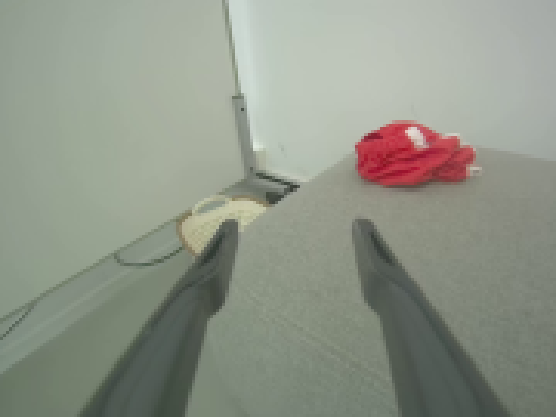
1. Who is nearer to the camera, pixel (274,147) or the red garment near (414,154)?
the red garment near (414,154)
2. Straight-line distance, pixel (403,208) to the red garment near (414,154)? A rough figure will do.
about 7 centimeters
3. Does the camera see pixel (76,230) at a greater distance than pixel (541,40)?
yes
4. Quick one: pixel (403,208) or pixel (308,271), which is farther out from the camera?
pixel (403,208)
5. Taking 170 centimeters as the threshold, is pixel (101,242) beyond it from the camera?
no
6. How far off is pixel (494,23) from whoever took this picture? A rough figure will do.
about 53 centimeters
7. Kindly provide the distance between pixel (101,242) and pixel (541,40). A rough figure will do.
about 106 centimeters
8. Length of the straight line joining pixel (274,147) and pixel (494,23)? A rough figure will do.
about 69 centimeters
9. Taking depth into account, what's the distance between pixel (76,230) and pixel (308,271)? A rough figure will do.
about 64 centimeters
